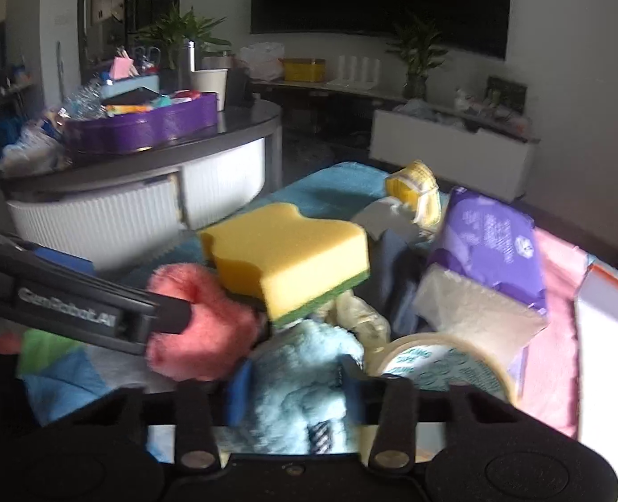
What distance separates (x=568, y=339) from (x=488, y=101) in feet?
4.603

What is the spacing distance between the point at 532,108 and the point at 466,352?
1570 millimetres

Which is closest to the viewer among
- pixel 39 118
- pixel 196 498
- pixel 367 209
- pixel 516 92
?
pixel 196 498

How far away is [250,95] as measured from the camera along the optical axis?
83.6 cm

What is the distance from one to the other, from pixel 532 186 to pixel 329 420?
1726 mm

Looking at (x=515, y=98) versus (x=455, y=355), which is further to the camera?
(x=515, y=98)

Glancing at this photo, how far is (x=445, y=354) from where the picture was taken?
183 millimetres

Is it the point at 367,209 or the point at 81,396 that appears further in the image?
the point at 367,209

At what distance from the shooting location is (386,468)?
0.164ft

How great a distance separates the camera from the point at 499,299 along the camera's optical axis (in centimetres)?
18.9

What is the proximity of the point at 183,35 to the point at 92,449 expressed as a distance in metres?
1.020

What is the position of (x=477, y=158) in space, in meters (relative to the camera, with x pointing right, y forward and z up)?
(0.614, 1.073, 0.349)

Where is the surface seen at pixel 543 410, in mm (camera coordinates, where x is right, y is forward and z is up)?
(173, 175, -110)

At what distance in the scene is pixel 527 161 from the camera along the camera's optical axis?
1020mm

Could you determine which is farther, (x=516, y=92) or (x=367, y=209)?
(x=516, y=92)

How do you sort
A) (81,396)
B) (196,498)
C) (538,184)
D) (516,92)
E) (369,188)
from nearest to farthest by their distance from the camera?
(196,498), (81,396), (369,188), (516,92), (538,184)

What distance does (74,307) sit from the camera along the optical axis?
0.081 m

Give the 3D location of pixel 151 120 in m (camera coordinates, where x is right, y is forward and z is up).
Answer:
(-0.244, 0.456, 0.213)

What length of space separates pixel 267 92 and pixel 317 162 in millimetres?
446

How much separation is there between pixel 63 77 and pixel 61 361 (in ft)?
10.980

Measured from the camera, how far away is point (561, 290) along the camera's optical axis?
11.93 inches

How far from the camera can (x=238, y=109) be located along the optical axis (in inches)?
29.65

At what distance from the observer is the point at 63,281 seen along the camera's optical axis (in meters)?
0.076
